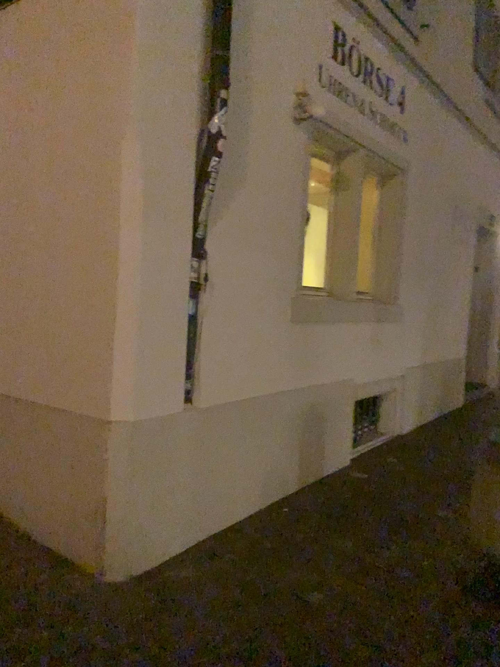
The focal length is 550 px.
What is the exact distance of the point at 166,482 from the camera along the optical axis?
288cm

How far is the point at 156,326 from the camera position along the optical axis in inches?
108

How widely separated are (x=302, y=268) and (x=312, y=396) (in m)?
1.16

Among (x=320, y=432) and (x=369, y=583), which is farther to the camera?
(x=320, y=432)

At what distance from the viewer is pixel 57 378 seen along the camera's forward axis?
114 inches

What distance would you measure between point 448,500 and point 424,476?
0.45m

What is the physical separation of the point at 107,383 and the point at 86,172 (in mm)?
1046

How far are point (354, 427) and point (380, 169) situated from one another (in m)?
2.22

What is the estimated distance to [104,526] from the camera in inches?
104

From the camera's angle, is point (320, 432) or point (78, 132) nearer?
point (78, 132)

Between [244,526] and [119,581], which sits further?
[244,526]

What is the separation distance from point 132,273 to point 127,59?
970mm

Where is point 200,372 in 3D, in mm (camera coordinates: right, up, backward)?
(-268, -256, -3066)

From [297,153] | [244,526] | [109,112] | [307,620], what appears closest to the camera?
[307,620]

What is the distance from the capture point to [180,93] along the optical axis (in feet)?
9.01

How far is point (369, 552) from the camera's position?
3.13 m

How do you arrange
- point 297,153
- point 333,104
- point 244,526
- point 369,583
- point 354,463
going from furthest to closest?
1. point 354,463
2. point 333,104
3. point 297,153
4. point 244,526
5. point 369,583

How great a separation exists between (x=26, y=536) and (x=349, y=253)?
3.09 metres

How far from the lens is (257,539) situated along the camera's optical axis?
125 inches

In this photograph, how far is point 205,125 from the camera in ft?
9.48

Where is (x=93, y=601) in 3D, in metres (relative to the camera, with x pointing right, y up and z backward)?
(-0.69, -1.22, -2.46)

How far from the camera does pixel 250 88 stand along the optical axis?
3.23 metres

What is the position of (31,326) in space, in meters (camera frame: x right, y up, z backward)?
(-1.19, 0.00, -3.03)
